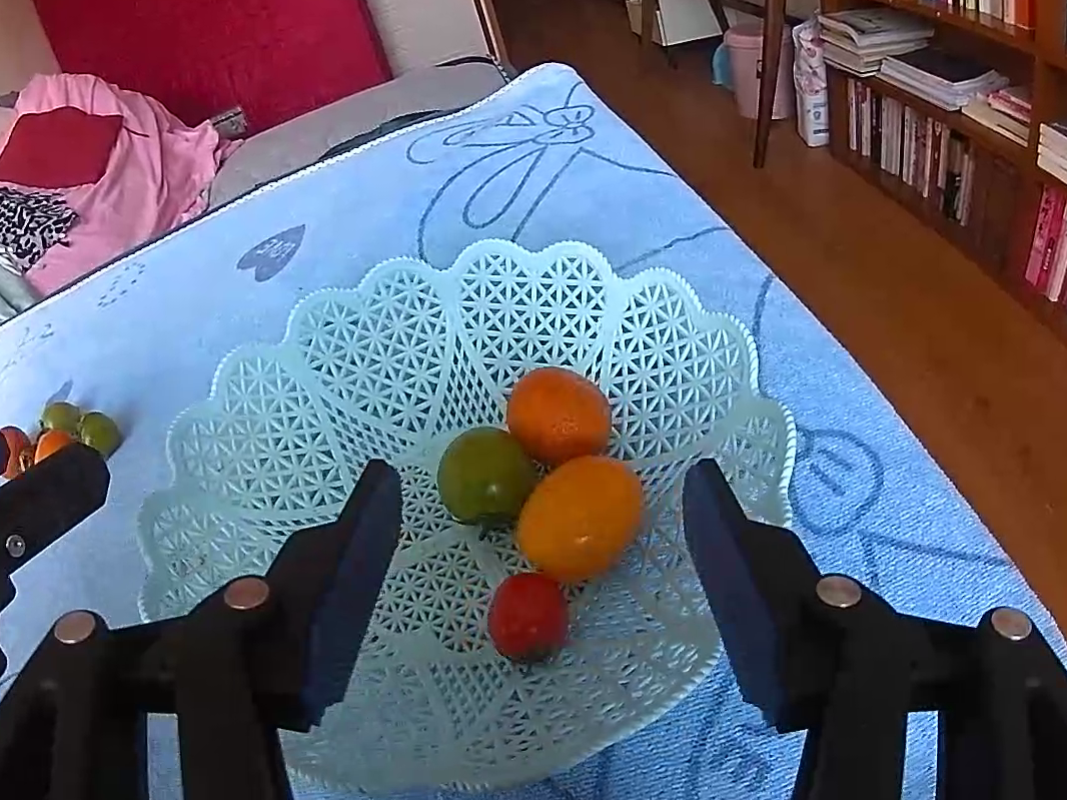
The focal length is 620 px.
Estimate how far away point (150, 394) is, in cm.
35.7
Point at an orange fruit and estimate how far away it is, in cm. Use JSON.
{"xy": [580, 519], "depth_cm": 18.1}
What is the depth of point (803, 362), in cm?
24.9
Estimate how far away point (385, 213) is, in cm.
43.3
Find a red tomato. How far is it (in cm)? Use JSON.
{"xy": [529, 605], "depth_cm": 17.1}
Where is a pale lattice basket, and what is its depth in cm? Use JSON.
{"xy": [390, 364], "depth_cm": 27.1}
